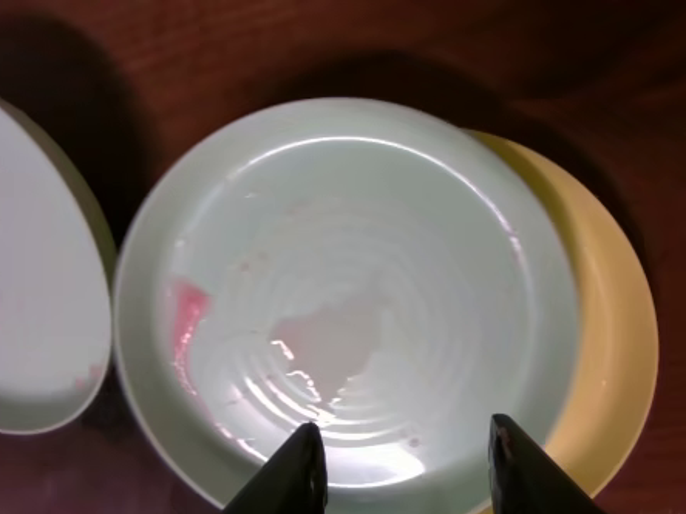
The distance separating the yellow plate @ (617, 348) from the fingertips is 14 cm.
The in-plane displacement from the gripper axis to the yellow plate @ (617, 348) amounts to 9 cm right and 4 cm down.
